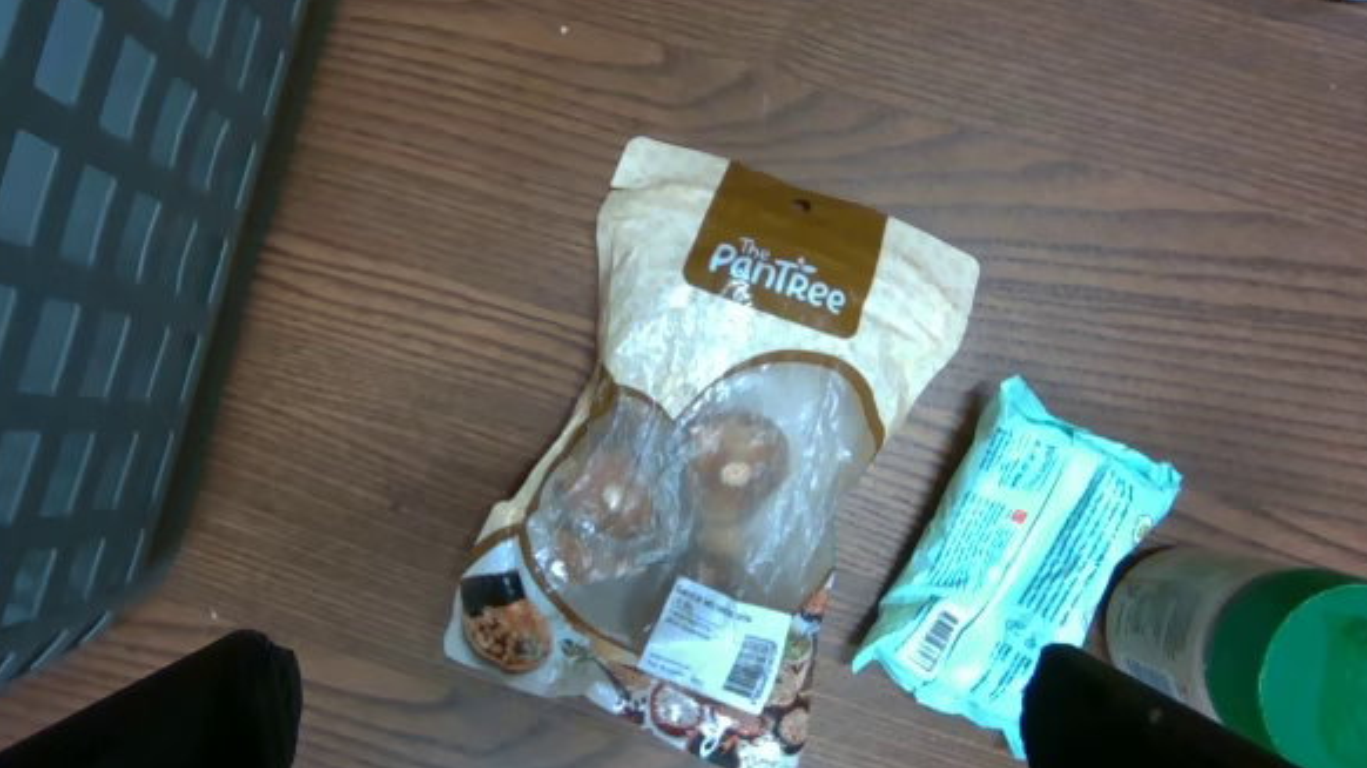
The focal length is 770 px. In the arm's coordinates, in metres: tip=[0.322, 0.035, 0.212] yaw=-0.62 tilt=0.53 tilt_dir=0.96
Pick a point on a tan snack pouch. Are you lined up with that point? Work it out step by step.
Tan snack pouch: at (642, 597)
Going straight down, the gripper lands at: (651, 538)
Error right in the picture ≈ -0.003 m
Error up in the picture ≈ -0.021 m
Picture right, in the arm's axes = (cos(yaw), sin(yaw)) = (cos(-0.62), sin(-0.62)) = (0.814, -0.581)
Picture up, in the arm's axes = (-sin(yaw), cos(yaw)) = (0.581, 0.814)
Move = error right · picture right + error up · picture up = -0.003 · (0.814, -0.581) + (-0.021) · (0.581, 0.814) = (-0.015, -0.015) m
Goal = tip + move = (0.322, 0.035) + (-0.015, -0.015) = (0.307, 0.020) m
Length of the move = √((-0.015)² + (-0.015)²) = 0.021 m
Lined up (within 0.02 m)? 0.021 ≥ 0.02, so no
